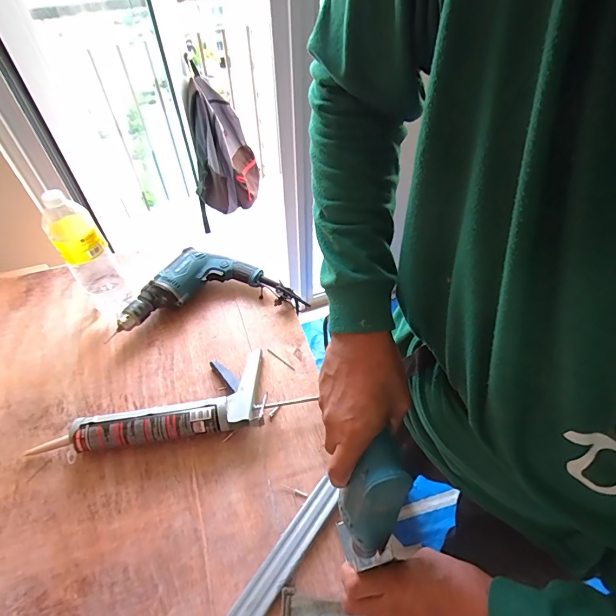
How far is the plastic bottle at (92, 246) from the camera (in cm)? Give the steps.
Edges: (46, 191), (120, 312)
Actual span ~ 26.2 cm
Apparent span = sqrt((120 - 46)**2 + (312 - 191)**2) = 142 px
Focal length ~ 380 px
Depth = focal length * actual span / apparent span = 380 * 26.2 / 142 = 70.1 cm
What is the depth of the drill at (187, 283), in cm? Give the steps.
Edges: (116, 326), (309, 304)
Actual span ~ 40.1 cm
Apparent span = sqrt((309 - 116)**2 + (326 - 304)**2) = 194 px
Depth = focal length * actual span / apparent span = 380 * 40.1 / 194 = 78.5 cm
